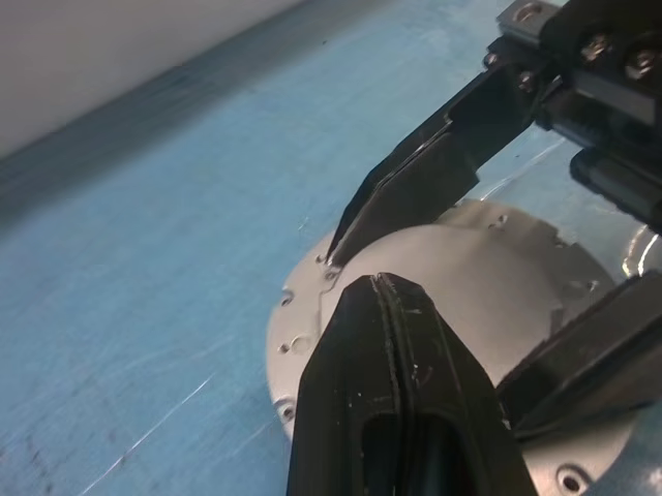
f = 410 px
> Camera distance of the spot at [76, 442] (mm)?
152 mm
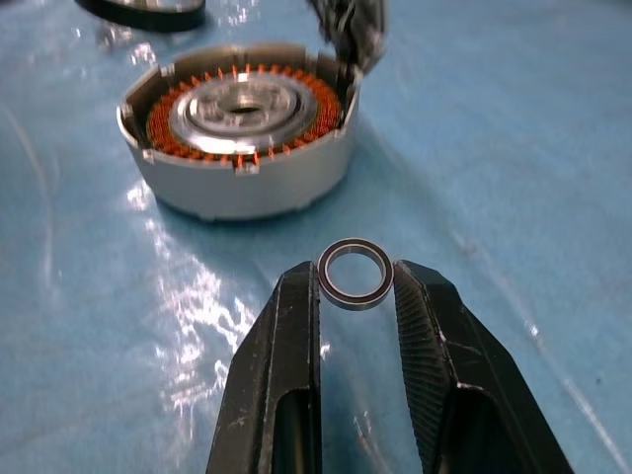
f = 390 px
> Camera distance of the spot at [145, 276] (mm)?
142 mm
